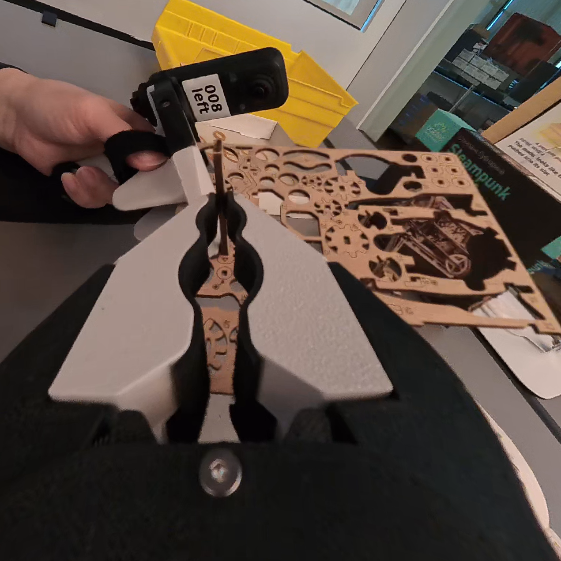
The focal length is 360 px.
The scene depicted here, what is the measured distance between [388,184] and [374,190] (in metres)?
0.06

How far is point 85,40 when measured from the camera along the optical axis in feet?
1.52

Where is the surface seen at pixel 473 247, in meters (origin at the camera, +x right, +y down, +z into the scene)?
(0.105, -0.022, 0.217)

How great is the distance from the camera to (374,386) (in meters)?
0.07

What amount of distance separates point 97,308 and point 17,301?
186mm

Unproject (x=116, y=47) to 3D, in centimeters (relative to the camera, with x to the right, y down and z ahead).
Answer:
(-26.8, -38.5, 49.7)

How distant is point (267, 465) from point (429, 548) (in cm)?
2.1

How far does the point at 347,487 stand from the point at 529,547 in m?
0.02

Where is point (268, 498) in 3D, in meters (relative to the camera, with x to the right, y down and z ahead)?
(-0.002, 0.028, 0.053)

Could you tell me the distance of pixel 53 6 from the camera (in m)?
1.86

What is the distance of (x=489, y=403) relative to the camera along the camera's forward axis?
16.43 inches

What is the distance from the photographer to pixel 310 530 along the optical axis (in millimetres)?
51

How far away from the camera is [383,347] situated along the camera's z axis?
8.0cm

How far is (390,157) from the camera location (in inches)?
9.18

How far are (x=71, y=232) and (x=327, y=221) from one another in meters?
0.20

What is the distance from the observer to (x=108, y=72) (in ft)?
1.44

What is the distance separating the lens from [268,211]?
0.39 meters
